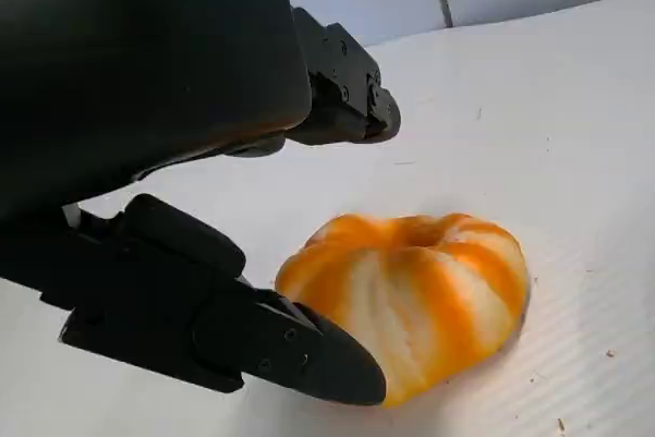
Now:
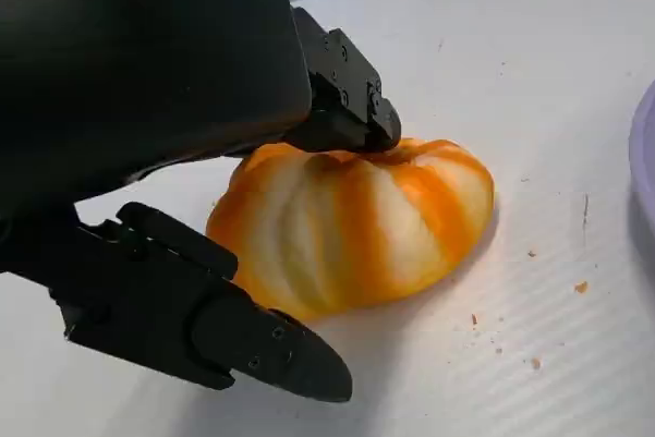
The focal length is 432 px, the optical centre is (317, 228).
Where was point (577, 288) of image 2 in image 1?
out of view
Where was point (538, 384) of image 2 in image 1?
out of view
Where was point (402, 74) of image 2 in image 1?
[446, 147]
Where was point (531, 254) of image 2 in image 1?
[609, 354]
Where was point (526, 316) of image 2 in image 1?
[616, 424]
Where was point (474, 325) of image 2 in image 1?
[562, 431]
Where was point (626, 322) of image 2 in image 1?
out of view
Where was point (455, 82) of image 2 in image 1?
[501, 157]
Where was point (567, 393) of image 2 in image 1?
out of view
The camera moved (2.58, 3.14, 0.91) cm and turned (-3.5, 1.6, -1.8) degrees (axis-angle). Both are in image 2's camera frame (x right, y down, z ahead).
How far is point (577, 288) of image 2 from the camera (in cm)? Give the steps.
Same point in image 1: out of view, so can't triangulate
Depth ~ 14.0 cm
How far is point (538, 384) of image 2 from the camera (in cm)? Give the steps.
Same point in image 1: out of view, so can't triangulate
Depth ~ 12.4 cm
